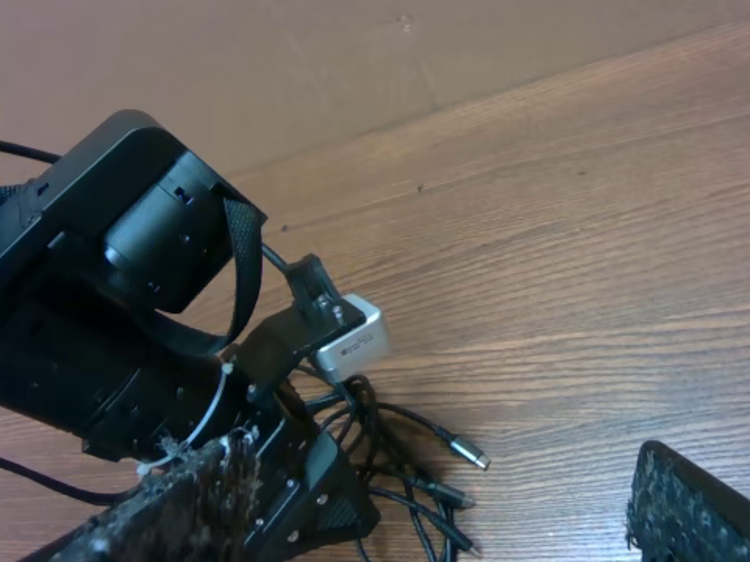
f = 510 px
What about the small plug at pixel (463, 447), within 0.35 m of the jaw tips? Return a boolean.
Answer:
True
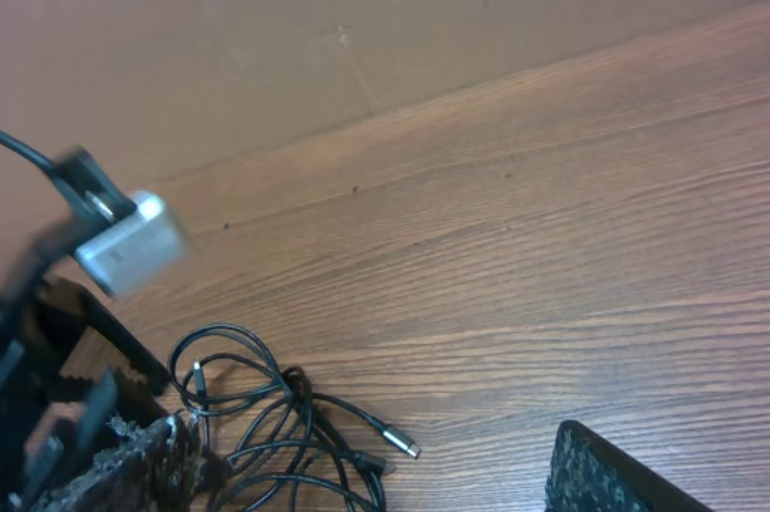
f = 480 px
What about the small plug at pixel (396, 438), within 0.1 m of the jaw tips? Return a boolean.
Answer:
False
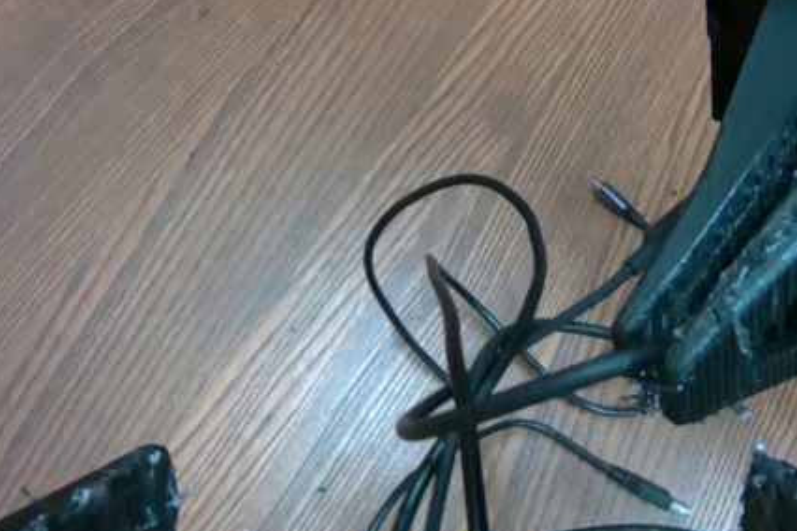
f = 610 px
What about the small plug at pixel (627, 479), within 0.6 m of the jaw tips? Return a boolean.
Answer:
True
